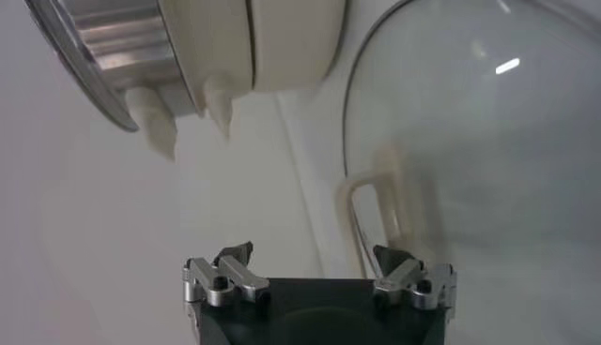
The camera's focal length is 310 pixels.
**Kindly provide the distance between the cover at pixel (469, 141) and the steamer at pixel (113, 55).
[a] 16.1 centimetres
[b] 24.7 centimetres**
b

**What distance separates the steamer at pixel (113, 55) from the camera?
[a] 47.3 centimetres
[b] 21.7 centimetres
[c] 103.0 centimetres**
b

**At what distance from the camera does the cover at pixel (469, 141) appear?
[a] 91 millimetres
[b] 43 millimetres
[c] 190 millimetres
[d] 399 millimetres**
c

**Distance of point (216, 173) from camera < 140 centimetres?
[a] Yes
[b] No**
a

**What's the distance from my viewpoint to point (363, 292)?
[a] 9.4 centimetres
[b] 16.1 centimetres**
b

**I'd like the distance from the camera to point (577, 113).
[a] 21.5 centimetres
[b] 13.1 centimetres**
b

